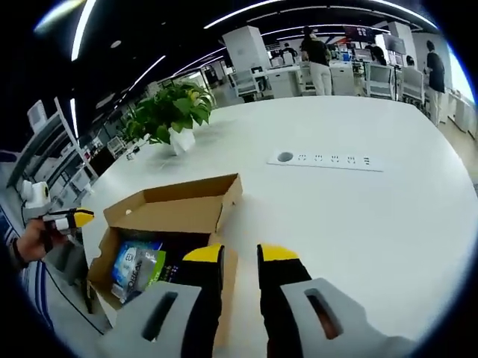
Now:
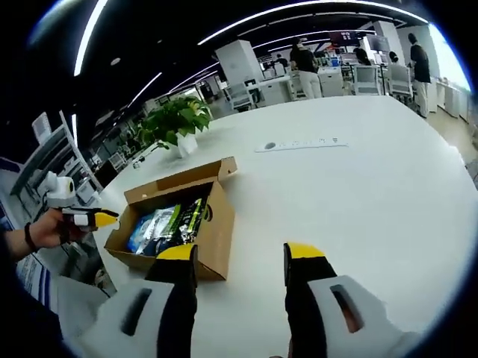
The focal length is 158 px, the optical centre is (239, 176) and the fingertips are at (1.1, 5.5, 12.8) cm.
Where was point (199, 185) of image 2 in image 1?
[188, 230]
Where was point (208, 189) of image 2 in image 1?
[203, 239]
